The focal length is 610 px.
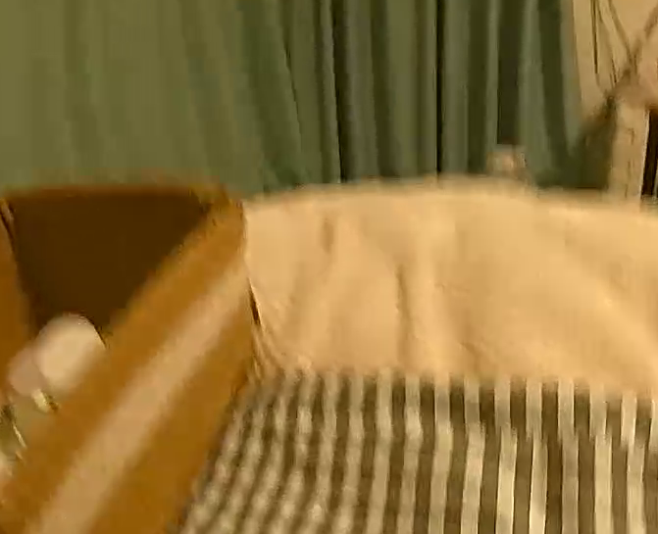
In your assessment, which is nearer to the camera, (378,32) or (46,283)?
(46,283)

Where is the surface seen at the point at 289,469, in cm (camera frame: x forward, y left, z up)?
(36.2, 2.7, -12.4)

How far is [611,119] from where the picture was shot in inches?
70.35

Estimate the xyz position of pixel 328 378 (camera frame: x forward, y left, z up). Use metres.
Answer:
(0.403, 0.001, -0.074)

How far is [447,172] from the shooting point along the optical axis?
7.919 feet

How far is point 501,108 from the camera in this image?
7.190ft

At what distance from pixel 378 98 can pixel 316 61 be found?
299 mm

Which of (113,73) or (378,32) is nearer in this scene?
(113,73)

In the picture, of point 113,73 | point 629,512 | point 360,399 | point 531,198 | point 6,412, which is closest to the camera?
point 629,512

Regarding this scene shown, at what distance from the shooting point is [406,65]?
2291mm

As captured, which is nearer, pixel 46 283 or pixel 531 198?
pixel 46 283

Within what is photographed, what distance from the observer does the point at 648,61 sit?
189.1 cm

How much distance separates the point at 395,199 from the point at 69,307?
32.2 centimetres

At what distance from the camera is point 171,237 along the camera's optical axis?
0.42 meters

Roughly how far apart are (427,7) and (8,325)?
208.8 cm

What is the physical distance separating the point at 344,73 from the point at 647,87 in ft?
3.83

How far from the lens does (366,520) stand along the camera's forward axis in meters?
0.32

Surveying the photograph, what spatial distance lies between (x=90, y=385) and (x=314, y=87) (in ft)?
7.41

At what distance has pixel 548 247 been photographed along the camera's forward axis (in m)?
0.46

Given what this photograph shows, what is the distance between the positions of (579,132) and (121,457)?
2.15 metres

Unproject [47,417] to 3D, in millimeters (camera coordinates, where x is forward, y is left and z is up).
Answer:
(212, 111, -50)

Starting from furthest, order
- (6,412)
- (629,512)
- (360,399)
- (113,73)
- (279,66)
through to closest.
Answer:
(279,66) > (113,73) > (360,399) > (6,412) > (629,512)

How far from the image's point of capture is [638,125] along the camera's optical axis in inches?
63.32
